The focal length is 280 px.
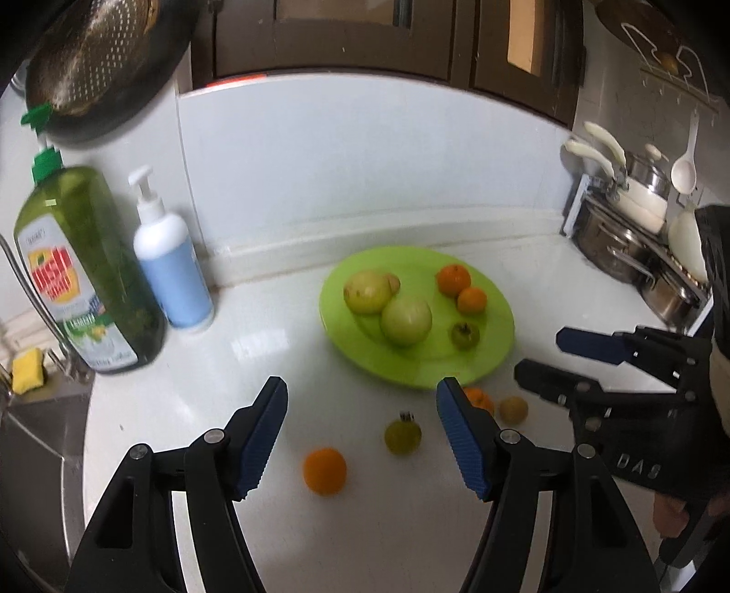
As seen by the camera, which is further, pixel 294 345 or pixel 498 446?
pixel 294 345

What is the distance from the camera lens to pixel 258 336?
28.5 centimetres

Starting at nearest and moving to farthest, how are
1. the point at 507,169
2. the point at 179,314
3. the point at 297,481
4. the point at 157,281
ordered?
the point at 297,481
the point at 157,281
the point at 179,314
the point at 507,169

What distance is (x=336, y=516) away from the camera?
16.4 centimetres

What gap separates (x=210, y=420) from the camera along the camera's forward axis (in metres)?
0.210

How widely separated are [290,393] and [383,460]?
0.101m

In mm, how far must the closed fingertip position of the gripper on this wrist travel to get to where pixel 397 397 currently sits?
124

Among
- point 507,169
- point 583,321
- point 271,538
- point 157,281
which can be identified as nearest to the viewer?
point 271,538

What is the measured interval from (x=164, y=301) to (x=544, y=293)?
19.66 inches

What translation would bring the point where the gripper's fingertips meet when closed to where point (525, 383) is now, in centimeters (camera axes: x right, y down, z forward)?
(9.0, 0.6, 0.1)

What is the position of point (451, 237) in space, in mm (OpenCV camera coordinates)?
(145, -117, 429)

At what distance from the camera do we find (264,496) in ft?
0.555

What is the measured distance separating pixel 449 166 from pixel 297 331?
308 mm

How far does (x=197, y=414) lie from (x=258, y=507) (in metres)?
0.103

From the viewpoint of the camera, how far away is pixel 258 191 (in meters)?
0.291

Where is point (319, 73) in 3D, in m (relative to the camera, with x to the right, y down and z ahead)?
(-0.053, -0.299, 0.258)

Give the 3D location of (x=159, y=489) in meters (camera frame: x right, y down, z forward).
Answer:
(-0.059, 0.052, 0.053)

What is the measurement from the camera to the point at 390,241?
39.4cm

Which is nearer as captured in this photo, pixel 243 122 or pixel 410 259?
pixel 243 122

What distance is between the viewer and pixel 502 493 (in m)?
0.051

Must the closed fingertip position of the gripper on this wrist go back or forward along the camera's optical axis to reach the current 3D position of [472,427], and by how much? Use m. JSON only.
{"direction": "back", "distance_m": 0.052}

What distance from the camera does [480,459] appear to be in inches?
2.59

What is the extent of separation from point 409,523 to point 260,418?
158 mm

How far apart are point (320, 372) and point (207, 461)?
0.198 m

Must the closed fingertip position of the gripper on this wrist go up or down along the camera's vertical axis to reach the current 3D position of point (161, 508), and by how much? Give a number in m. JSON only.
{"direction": "down", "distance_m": 0.021}

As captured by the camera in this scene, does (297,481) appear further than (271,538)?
Yes

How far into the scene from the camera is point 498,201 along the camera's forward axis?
43.2 centimetres
